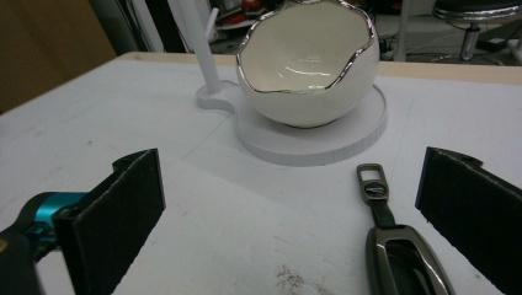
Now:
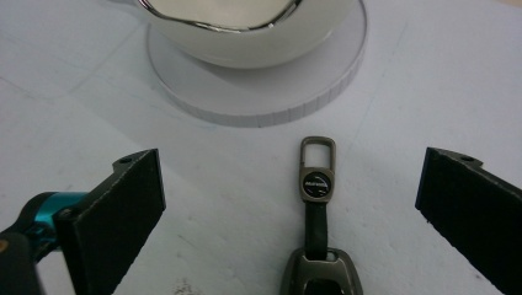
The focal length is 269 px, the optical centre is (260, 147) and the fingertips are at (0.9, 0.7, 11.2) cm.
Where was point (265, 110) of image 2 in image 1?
[326, 149]
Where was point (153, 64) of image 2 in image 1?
[239, 136]
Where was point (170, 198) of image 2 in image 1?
[263, 213]
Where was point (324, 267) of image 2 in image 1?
[396, 232]
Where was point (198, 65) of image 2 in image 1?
[273, 131]
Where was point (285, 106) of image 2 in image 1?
[340, 145]
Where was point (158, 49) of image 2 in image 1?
[243, 126]
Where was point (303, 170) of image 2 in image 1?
[362, 182]
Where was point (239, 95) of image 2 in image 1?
[305, 143]
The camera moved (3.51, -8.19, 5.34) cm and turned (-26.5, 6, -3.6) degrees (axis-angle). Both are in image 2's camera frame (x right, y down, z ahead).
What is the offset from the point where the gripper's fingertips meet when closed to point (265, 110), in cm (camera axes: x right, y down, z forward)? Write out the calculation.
Match in image 1: (326, 149)
Lens distortion: small
Without the rotation = (326, 149) rotated by (26.5, -6, 3.6) degrees = (306, 21)
Parallax in y = 21 - 110 = -89 px
Pixels from centre = 21 - 147 = -126 px
Depth = (focal length * move down - pixels from centre * move ahead) / parallax = (269 * (-8.19) - (-126) * 5.34) / (-89) = (-2203.11 - (-672.84)) / (-89) = -1530.27 / (-89) = 17.2 cm
Right of the camera = (x - centre x) * depth / focal length = (265 - 260) * 17.2 / 269 = 0.3 cm
Down from the camera = (y - centre y) * depth / focal length = (110 - 147) * 17.2 / 269 = -2.4 cm
From the fingertips = (right, down, depth) - fingertips = (0.3, -2.4, 17.2) - (0.9, 0.7, 11.2) = (-0.6, -3.1, 6.0) cm
Between the fingers? no
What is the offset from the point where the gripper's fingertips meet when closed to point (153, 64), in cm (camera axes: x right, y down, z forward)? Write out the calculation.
Match in image 1: (239, 136)
Lens distortion: small
Without the rotation = (239, 136) rotated by (26.5, -6, 3.6) degrees = (210, -5)
Parallax in y = -5 - 64 = -69 px
Pixels from centre = -5 - 147 = -152 px
Depth = (focal length * move down - pixels from centre * move ahead) / parallax = (269 * (-8.19) - (-152) * 5.34) / (-69) = (-2203.11 - (-811.68)) / (-69) = -1391.43 / (-69) = 20.2 cm
Right of the camera = (x - centre x) * depth / focal length = (153 - 260) * 20.2 / 269 = -8.0 cm
Down from the camera = (y - centre y) * depth / focal length = (64 - 147) * 20.2 / 269 = -6.2 cm
From the fingertips = (right, down, depth) - fingertips = (-8.0, -6.2, 20.2) - (0.9, 0.7, 11.2) = (-8.9, -6.9, 9.0) cm
Between the fingers? no
